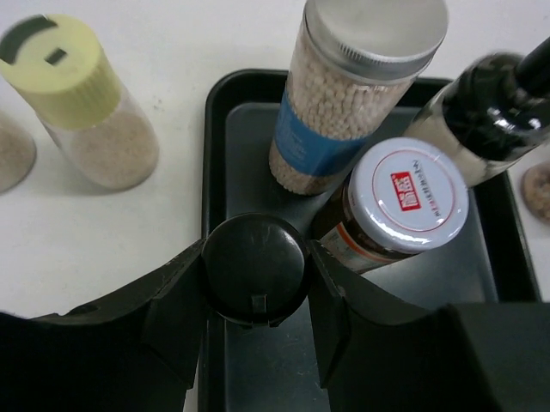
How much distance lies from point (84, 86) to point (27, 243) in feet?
0.452

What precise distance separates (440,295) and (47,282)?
28.4 centimetres

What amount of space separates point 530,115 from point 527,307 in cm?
18.4

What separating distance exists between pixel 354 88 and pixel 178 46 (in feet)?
0.708

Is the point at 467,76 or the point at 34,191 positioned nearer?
the point at 467,76

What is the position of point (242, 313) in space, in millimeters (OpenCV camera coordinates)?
(-9, 36, 117)

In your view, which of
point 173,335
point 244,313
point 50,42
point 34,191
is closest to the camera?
point 173,335

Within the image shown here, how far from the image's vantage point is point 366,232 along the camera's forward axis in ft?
0.564

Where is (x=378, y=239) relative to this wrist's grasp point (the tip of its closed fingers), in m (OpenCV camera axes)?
(0.060, -0.002, 0.019)

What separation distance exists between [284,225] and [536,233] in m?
0.269

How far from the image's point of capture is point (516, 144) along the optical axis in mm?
175

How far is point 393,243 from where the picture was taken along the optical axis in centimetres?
16.4

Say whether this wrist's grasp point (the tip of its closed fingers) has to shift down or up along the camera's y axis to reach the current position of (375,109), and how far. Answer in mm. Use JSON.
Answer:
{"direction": "up", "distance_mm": 64}

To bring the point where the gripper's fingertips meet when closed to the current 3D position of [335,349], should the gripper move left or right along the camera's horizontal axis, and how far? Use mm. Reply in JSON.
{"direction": "right", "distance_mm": 20}

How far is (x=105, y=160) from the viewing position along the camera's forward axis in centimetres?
21.3

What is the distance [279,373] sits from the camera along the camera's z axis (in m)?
0.225

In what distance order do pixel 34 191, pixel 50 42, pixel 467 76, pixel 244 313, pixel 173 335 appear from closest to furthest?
pixel 173 335, pixel 244 313, pixel 50 42, pixel 467 76, pixel 34 191

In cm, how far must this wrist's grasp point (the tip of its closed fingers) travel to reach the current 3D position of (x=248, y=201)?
11.3

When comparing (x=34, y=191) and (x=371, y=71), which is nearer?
(x=371, y=71)

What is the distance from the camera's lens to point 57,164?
0.829 ft

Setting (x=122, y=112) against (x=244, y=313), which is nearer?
(x=244, y=313)

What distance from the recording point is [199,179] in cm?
26.2

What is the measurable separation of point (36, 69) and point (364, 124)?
0.160m

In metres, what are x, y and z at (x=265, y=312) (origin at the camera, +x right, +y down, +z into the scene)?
(-0.001, 0.035, 0.115)

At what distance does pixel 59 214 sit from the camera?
242mm

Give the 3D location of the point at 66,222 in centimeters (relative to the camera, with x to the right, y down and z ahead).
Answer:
(-14.6, 0.9, 24.1)

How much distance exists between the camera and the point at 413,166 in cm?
17.5
